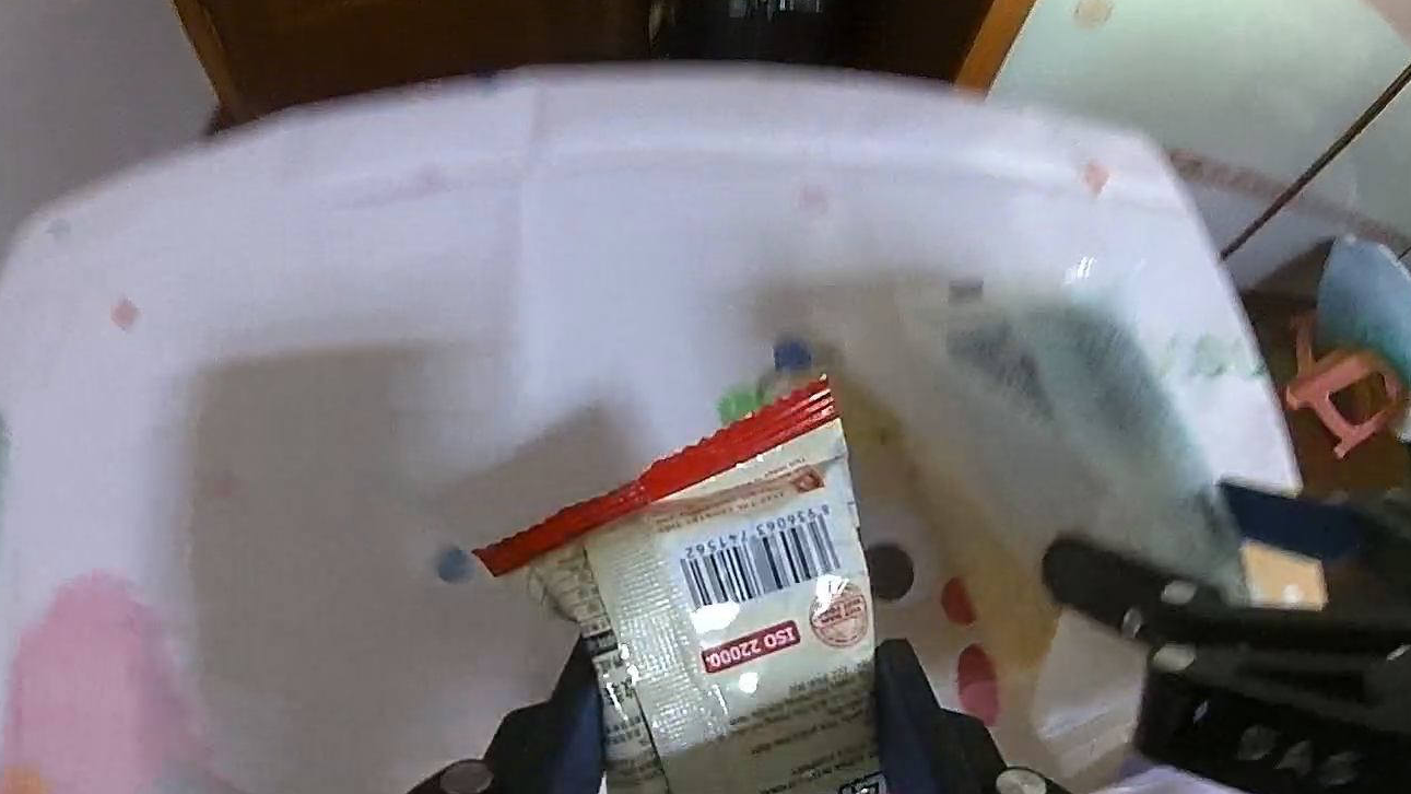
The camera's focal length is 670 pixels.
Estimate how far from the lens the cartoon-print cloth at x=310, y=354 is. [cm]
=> 19.6 cm
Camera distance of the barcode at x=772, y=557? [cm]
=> 11.2 cm
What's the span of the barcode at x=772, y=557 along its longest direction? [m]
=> 0.026 m
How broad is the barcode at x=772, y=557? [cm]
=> 1.1 cm
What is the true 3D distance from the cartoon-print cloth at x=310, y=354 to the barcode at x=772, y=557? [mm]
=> 184 mm
